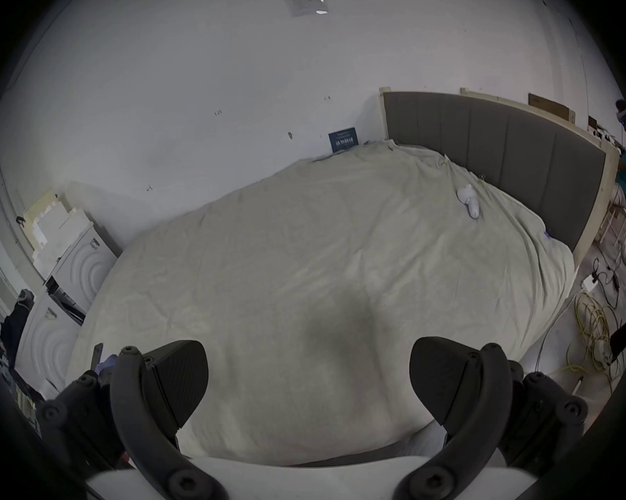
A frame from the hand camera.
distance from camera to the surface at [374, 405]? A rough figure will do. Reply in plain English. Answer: From where the picture was taken, the surface at [374, 405] is about 24 centimeters away.
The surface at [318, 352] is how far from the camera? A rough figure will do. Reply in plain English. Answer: The range from the camera to the surface at [318, 352] is 34 centimeters.
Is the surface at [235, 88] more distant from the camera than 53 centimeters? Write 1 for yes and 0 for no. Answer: 1
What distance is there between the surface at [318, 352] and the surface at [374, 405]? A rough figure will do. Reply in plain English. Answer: Taking depth into account, the surface at [318, 352] and the surface at [374, 405] are 14 centimeters apart.
